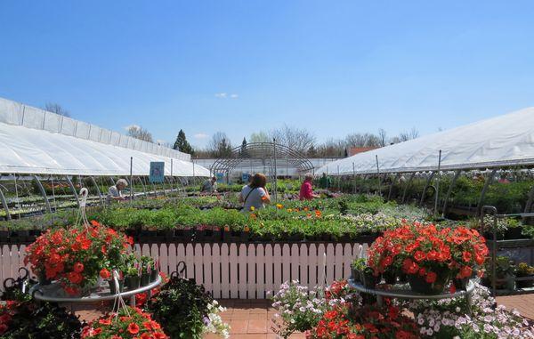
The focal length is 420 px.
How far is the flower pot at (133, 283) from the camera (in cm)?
318.6
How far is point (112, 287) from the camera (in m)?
3.094
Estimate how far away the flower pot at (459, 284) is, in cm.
303.5
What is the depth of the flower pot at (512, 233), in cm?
621.9
